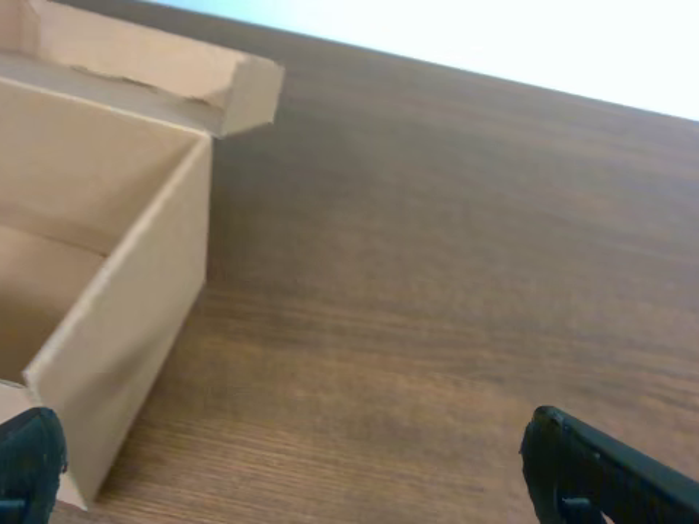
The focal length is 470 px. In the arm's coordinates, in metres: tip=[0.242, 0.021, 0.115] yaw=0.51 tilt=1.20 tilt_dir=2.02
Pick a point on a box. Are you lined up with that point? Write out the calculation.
Box: at (29, 114)
Spot straight below the gripper: below the image
Gap right in the image: about -0.122 m
Gap up in the image: about 0.161 m
Image right, in the arm's axes = (cos(yaw), sin(yaw)) = (cos(0.51), sin(0.51)) = (0.873, 0.488)
Image up, in the arm's axes = (-sin(yaw), cos(yaw)) = (-0.488, 0.873)
Move = gap right * image right + gap up * image up = -0.122 * (0.873, 0.488) + 0.161 * (-0.488, 0.873) = (-0.185, 0.081) m
Goal = tip + move = (0.242, 0.021) + (-0.185, 0.081) = (0.057, 0.102) m
Length of the move = sqrt((-0.185)^2 + 0.081^2) = 0.202 m
Lined up (within 0.02 m)? 0.202 >= 0.02, so no
